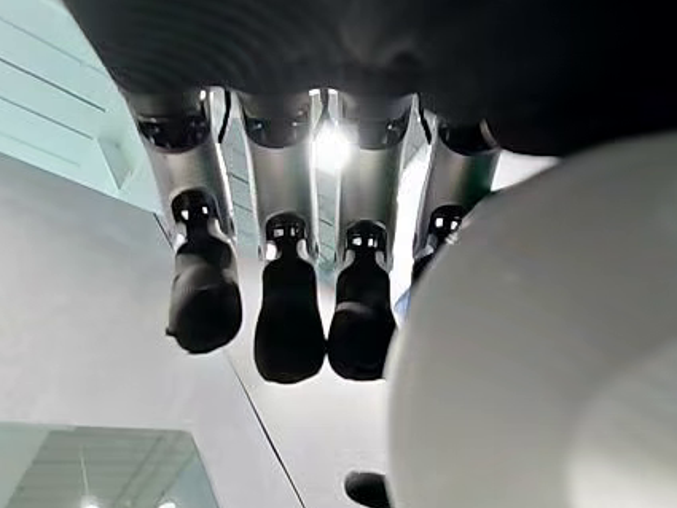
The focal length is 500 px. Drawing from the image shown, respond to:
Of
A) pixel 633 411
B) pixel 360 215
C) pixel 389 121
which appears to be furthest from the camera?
pixel 360 215

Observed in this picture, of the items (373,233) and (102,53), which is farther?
(373,233)

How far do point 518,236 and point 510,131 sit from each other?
0.057ft

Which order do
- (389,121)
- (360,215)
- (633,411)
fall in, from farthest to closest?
(360,215) → (389,121) → (633,411)

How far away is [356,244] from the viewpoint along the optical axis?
0.452ft

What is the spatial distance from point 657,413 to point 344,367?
0.233 ft

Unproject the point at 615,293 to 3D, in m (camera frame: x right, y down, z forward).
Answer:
(0.034, 0.005, 0.059)

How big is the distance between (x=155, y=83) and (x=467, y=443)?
7.0 cm

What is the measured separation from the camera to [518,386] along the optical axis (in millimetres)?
64

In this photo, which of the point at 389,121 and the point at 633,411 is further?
the point at 389,121

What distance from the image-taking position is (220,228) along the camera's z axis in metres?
0.132

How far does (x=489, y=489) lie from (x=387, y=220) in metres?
0.084

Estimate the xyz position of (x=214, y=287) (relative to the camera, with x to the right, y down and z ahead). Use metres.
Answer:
(-0.030, 0.008, 0.118)

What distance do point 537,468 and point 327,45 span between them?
6.2cm

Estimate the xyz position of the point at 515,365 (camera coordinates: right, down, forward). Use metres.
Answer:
(0.023, 0.015, 0.064)

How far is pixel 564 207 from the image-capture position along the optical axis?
0.069 metres

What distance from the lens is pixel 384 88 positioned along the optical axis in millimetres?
74

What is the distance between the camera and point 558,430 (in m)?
0.063

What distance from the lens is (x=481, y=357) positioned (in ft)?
0.217

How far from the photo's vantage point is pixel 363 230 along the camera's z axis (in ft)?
0.456

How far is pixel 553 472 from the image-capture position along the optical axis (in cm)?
6.3
